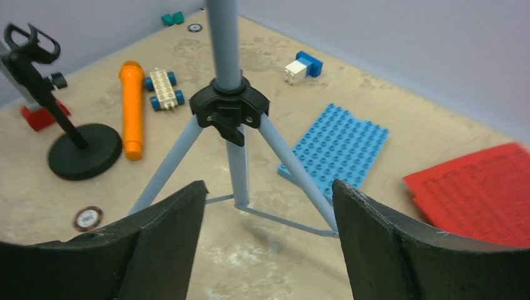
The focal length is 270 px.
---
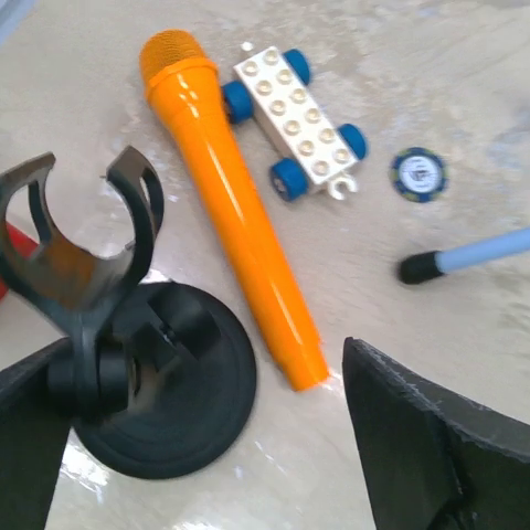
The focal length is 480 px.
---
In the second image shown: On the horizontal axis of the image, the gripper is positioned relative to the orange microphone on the right.
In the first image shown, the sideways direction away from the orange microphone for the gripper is right.
